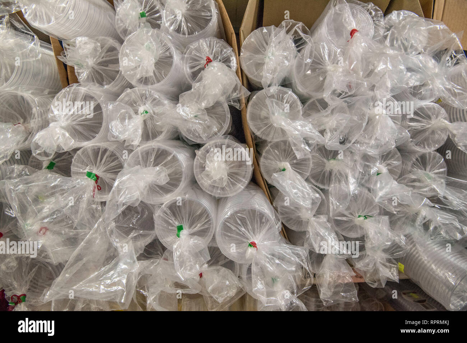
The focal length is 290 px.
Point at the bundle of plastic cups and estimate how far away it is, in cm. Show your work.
Position in the image: (74, 119)
Edges: (35, 155), (107, 90)
Size in pixels = √((107 - 35)² + (155 - 90)²) = 97 px
True size ≈ 15.0 cm
Depth = focal length · true size / size in pixels = 290 · 15.0 / 97 = 44.8 cm
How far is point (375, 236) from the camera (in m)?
0.479
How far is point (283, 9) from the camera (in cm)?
53.5
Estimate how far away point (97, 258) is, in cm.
49.1
